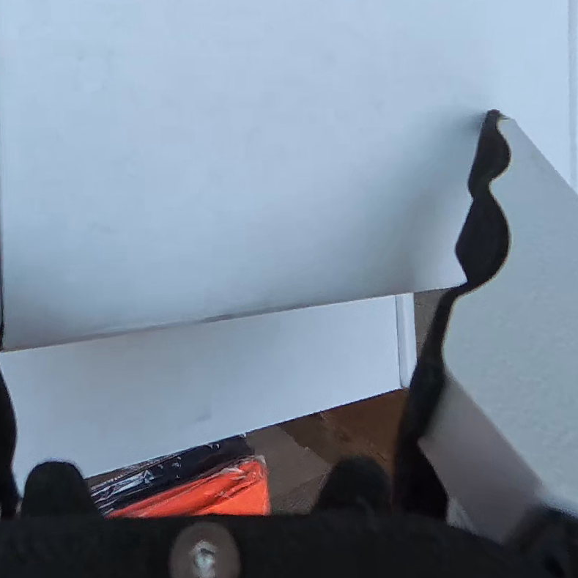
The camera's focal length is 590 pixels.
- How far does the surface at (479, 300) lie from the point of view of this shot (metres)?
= 0.086
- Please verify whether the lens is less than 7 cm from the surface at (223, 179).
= nope
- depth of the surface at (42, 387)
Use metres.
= 0.159
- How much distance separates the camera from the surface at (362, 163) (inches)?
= 5.1
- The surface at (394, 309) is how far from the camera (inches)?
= 8.5
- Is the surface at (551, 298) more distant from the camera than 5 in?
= nope
